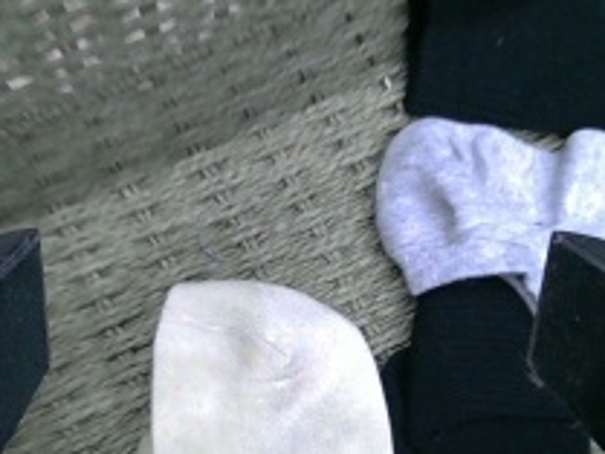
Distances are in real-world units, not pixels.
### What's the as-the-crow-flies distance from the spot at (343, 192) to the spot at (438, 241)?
Around 1.6 inches, point to point.

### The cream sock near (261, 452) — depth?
That's 7.3 inches.

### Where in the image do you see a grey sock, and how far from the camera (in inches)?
(565, 203), 9.0 inches

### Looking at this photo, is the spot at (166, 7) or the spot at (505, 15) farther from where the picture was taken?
The spot at (505, 15) is farther.

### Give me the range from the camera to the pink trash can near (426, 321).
I don't see any pink trash can in this image.

